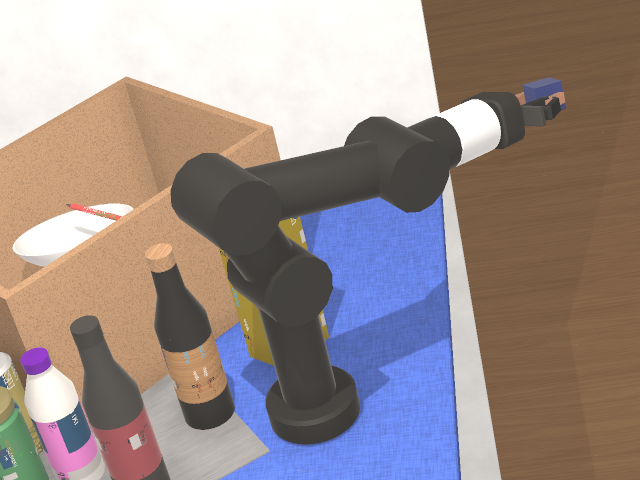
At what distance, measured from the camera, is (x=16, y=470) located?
1479 millimetres

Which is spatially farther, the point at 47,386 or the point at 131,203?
the point at 131,203

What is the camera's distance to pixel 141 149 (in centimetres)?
190.3

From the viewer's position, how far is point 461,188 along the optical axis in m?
3.433

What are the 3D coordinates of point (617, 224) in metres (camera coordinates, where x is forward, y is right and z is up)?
(3.175, 0.693, 0.036)

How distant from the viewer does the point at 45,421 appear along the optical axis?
1.462 m

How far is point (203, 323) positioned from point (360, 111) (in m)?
0.579

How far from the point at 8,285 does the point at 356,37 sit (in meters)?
0.585

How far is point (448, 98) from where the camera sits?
3830mm

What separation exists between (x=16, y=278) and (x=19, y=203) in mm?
104

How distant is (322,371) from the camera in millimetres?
1487

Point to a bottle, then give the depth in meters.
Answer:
[188,345], 1.495 meters

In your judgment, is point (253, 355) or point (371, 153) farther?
point (253, 355)

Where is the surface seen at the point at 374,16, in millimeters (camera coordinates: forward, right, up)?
(1886, 75, 309)

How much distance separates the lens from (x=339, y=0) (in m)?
1.874

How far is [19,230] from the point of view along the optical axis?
1799 mm

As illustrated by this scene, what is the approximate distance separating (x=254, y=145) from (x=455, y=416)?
0.411 meters

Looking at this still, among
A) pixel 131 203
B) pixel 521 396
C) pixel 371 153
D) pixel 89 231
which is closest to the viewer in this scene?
pixel 371 153
